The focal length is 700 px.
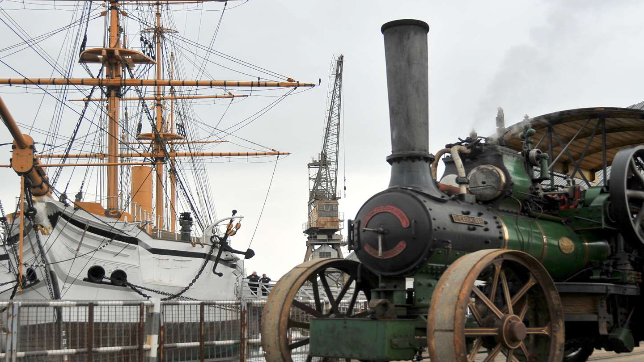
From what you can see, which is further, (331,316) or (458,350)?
(331,316)

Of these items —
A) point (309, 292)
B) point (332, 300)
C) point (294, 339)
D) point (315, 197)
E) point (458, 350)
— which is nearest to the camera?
point (458, 350)

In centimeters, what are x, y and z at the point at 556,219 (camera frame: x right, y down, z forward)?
(233, 38, 684)

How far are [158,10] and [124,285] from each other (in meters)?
20.5

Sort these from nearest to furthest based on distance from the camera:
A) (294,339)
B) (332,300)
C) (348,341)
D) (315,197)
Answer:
(348,341), (332,300), (294,339), (315,197)

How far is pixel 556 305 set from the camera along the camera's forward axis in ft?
17.2

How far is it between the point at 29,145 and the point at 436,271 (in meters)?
12.7

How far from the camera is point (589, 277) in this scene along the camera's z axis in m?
6.94

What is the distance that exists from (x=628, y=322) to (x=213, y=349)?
18.0 feet

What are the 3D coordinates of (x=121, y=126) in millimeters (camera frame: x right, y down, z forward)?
(-7742, -2095, 27637)

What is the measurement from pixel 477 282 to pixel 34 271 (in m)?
16.6

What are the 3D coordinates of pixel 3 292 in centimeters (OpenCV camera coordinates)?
(-917, 322, 2060)

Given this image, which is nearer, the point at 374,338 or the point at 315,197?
the point at 374,338

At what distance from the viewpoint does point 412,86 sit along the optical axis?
5739mm

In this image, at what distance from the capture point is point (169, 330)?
10.1 meters

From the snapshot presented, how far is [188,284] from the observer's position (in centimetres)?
2548

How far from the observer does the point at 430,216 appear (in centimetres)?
542

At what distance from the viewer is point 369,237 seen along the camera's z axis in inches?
227

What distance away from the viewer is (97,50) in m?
27.9

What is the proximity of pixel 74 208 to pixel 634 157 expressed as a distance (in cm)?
1768

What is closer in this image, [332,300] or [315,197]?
[332,300]

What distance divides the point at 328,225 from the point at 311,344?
56.5 m

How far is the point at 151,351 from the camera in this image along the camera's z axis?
27.9ft
